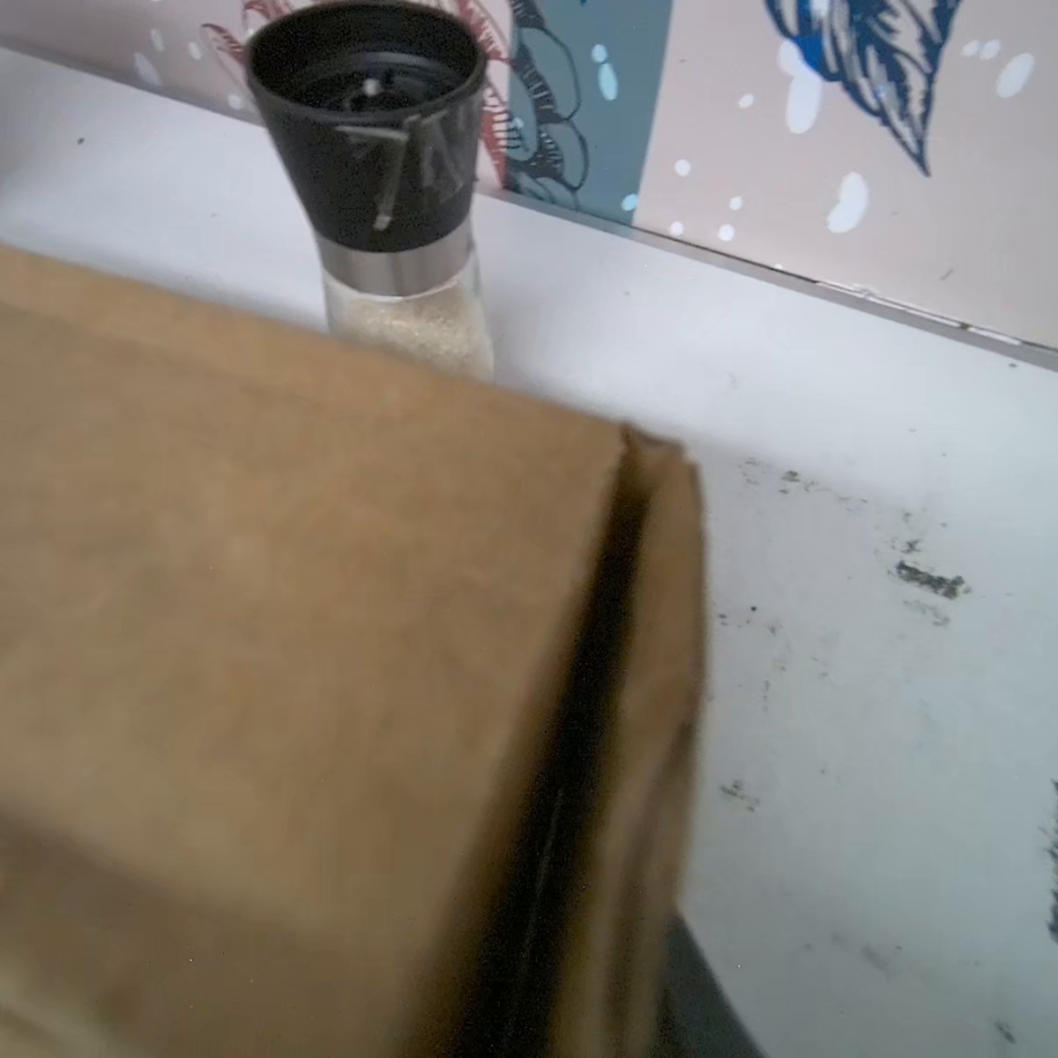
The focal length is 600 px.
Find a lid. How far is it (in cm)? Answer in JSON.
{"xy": [361, 75], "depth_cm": 16.2}
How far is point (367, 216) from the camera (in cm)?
15.7
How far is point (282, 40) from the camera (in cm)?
15.9
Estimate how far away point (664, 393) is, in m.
0.274
